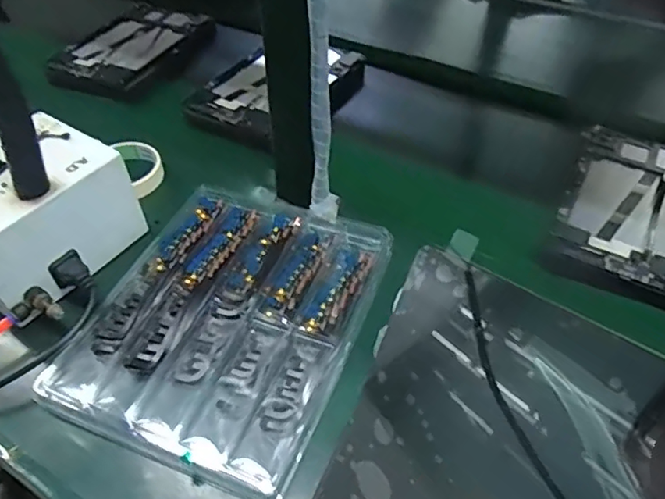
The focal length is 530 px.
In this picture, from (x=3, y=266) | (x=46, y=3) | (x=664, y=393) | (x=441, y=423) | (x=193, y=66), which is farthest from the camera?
(x=46, y=3)

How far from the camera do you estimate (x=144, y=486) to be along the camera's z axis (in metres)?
0.386

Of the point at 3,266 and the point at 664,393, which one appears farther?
the point at 3,266

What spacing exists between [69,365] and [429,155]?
0.800m

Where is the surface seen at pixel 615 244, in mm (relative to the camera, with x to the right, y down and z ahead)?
(277, -4, 529)

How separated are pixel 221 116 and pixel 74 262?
28.7cm

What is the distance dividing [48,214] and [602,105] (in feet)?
4.162

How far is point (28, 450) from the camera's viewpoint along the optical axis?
408 millimetres

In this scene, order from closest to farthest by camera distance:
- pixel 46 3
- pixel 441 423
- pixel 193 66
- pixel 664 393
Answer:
pixel 441 423, pixel 664 393, pixel 193 66, pixel 46 3

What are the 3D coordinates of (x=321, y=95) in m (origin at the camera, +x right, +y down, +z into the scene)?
(-0.010, -0.139, 0.482)

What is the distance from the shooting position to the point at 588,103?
51.27 inches

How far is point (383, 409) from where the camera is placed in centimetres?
22.3

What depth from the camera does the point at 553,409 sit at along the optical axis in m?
0.180

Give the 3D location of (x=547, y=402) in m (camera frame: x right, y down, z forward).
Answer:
(0.073, 0.052, 0.181)

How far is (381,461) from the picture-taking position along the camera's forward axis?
22.2cm

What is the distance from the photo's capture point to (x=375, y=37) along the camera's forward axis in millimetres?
1477

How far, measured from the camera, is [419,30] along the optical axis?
1499mm

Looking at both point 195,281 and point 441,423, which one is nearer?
point 441,423

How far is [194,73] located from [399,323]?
758 mm

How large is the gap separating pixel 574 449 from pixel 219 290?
362 mm

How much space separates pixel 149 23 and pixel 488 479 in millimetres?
907

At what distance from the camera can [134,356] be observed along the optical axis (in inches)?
17.50
